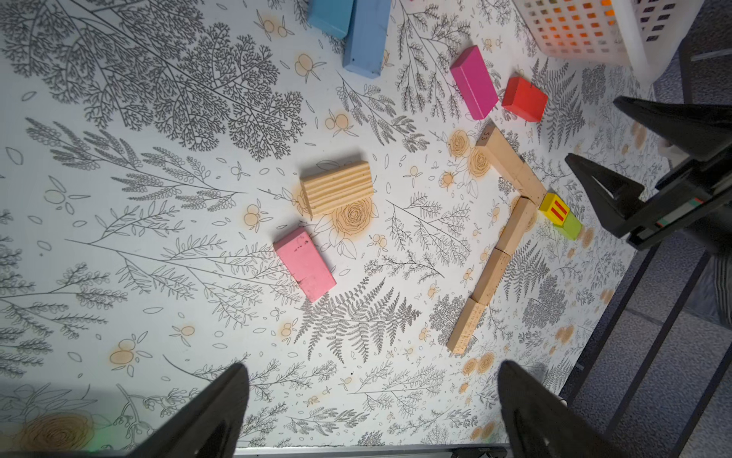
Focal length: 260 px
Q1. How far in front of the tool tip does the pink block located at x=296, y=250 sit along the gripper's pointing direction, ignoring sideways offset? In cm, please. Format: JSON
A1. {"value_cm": 12.2}

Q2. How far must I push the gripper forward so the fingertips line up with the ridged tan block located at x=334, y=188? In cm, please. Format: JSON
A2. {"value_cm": 14.4}

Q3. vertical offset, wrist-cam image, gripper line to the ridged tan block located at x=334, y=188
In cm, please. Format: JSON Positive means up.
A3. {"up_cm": 1.8}

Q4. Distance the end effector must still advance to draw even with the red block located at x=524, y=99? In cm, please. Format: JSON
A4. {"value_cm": 26.0}

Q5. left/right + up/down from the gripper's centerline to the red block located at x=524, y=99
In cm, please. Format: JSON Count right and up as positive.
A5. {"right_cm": 17.7, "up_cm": 7.8}

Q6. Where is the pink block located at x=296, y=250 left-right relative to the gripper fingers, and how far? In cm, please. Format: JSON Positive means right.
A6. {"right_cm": -6.2}

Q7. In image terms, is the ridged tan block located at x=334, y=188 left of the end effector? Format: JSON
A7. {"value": true}

